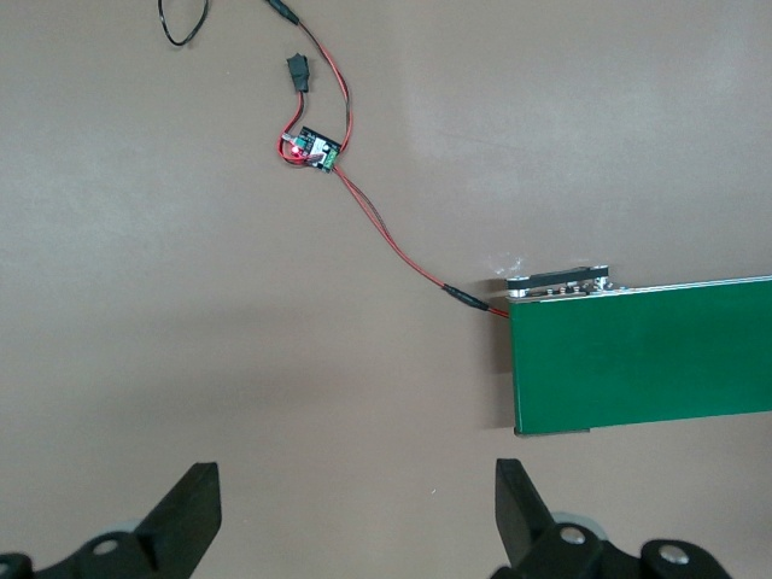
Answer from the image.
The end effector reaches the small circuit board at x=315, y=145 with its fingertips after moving 7.4cm to the left, 19.8cm up and 38.0cm forward.
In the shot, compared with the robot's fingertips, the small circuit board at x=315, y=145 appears higher.
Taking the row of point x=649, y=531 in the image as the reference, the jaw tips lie above it.
